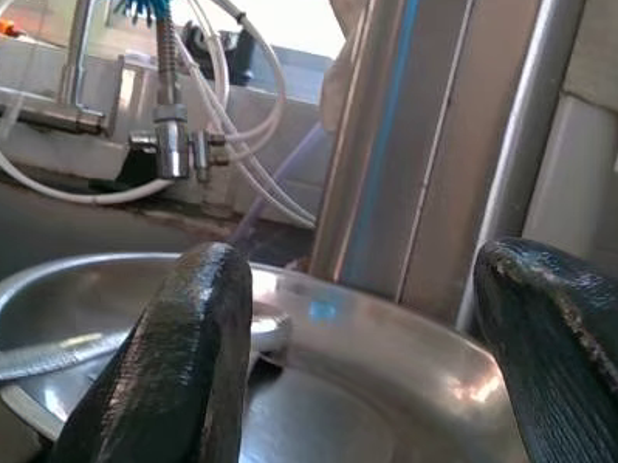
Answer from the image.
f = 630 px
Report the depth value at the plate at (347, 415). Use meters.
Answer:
0.249 meters.
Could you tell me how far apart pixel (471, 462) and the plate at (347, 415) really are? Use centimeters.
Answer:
5.4 centimeters.
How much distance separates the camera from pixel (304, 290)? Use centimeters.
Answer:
30.8 centimeters.
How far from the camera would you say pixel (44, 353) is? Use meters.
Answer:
0.173 meters.
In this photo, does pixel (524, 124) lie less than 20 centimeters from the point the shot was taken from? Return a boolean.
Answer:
False
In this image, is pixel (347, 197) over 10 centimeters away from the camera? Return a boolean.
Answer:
True
